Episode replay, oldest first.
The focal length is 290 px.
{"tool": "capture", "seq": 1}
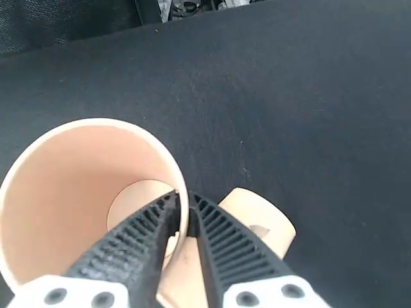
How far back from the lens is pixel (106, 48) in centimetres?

About 26.7 cm from the camera.

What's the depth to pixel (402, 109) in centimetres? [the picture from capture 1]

The camera is 22.8 cm from pixel (402, 109).

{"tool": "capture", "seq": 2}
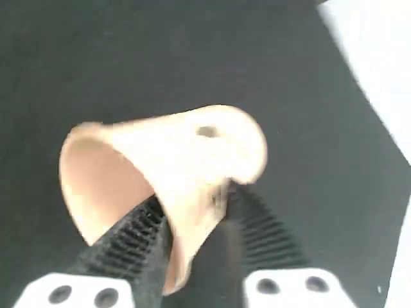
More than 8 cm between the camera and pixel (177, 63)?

Yes.

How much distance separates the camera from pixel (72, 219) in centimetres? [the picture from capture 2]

14.7 cm, roughly.

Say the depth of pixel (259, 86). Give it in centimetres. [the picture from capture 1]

24.4 cm from the camera.

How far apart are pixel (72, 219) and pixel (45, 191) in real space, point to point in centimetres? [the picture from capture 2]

They're about 1.9 cm apart.

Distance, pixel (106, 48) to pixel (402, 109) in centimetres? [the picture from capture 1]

They're about 25.5 cm apart.

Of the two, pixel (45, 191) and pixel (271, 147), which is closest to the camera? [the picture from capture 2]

Pixel (45, 191) is nearer.

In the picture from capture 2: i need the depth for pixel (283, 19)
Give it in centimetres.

24.5 cm, roughly.

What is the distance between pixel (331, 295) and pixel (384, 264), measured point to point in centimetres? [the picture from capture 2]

Best guess: 36.2 cm.

